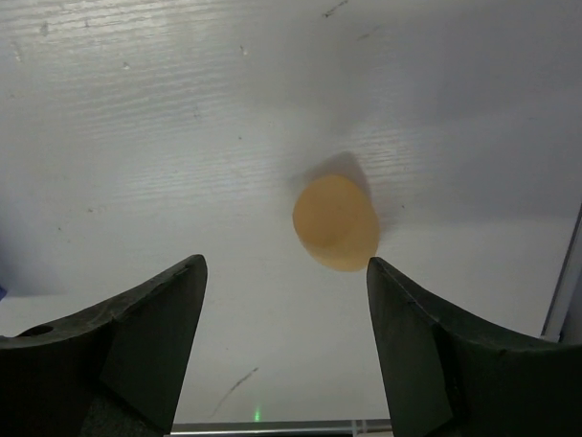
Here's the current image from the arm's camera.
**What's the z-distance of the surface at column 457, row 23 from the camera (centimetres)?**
15.5 cm

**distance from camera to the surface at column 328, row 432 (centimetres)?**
35.4 cm

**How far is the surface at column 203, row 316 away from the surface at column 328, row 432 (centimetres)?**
18.2 cm

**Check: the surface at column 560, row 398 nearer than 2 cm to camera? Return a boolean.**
False

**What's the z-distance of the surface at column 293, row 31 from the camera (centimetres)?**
16.3 cm

